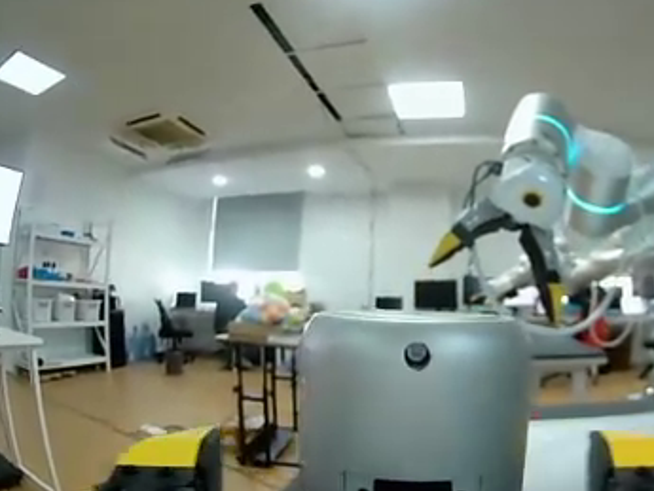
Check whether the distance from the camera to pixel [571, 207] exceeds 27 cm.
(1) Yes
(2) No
(1) Yes
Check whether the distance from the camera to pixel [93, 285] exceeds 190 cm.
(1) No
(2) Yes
(2) Yes
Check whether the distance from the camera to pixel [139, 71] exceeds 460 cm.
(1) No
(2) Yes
(1) No
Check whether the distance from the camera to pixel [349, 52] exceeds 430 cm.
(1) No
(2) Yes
(1) No
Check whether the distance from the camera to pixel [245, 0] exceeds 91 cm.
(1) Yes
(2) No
(1) Yes
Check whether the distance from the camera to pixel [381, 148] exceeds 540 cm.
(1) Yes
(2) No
(2) No
